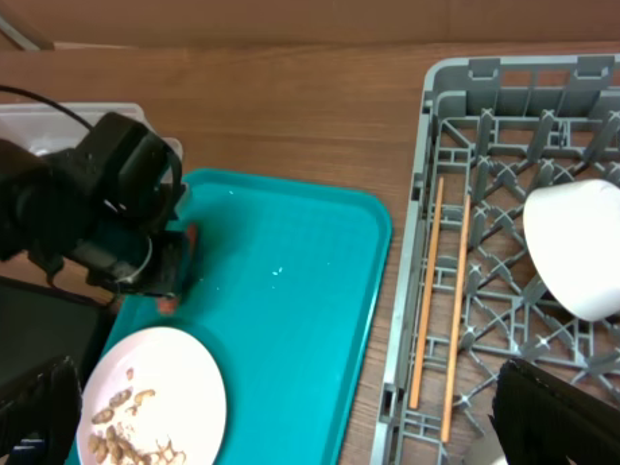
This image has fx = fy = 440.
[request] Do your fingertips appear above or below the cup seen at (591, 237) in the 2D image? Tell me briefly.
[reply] In the 2D image, the fingertips are below the cup seen at (591, 237).
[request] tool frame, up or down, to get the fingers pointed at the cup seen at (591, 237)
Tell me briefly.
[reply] You'd move down.
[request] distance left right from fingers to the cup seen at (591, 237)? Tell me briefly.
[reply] Best guess: 22.8 centimetres to the right.
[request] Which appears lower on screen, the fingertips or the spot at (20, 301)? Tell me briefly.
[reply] The fingertips are lower in the picture.
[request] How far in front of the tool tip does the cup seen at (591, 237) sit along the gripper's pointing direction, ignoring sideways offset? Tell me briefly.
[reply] Close to 22.1 centimetres.
